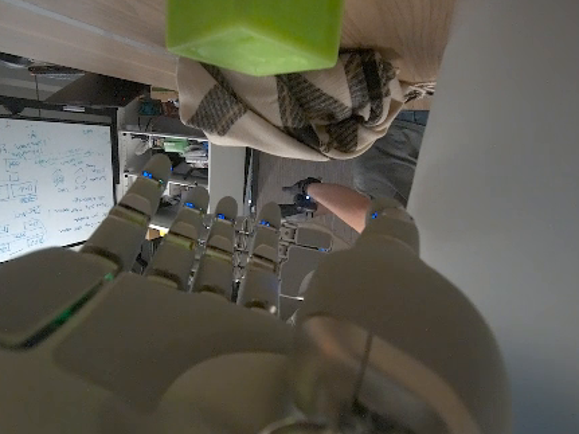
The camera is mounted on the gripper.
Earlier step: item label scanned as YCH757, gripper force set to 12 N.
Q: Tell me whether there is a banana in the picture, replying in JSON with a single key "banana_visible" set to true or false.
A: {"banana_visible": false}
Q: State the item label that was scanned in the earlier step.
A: YCH757
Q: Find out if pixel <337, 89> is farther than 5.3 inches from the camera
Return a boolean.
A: True
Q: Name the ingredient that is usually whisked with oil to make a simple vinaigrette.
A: Vinegar
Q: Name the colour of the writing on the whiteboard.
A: The writing on the whiteboard is blue.
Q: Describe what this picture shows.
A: A robotic hand with several fingers reaches toward a green block and a checked cloth on a wooden table, with a whiteboard covered in writing and a person's arm in the background.
